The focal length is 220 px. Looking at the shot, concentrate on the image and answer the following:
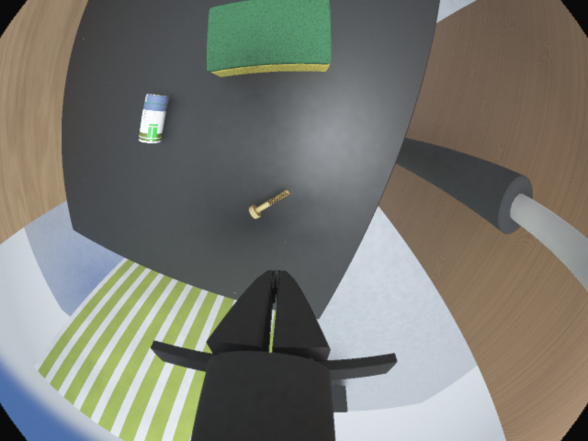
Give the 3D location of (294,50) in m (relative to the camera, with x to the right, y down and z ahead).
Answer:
(0.000, -0.133, 0.131)

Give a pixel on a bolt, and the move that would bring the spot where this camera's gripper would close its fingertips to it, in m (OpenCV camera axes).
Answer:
(256, 209), offset (-0.027, -0.051, 0.076)

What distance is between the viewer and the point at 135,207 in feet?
0.771

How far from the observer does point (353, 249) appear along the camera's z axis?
9.61 inches

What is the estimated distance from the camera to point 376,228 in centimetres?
125.5

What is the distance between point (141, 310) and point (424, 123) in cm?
111.3

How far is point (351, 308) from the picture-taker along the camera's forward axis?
1.573 meters

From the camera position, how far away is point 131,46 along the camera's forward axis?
0.142 meters

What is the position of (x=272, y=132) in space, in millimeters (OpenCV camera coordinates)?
(-21, -83, 192)

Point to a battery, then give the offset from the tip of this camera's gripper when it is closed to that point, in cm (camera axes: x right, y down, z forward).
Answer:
[153, 118], offset (-12.8, -14.1, 2.3)

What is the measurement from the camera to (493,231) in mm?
331

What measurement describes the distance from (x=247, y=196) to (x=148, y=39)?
0.751 ft

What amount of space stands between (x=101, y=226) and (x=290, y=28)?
37.8 centimetres

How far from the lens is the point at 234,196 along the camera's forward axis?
0.223 metres

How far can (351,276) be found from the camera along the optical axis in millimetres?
1425

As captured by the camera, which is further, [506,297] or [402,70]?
[506,297]

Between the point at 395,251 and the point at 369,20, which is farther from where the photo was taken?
the point at 395,251

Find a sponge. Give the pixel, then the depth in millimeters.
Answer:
(268, 37), 127 millimeters

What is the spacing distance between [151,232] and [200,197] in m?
0.105

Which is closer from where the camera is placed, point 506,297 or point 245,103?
point 245,103
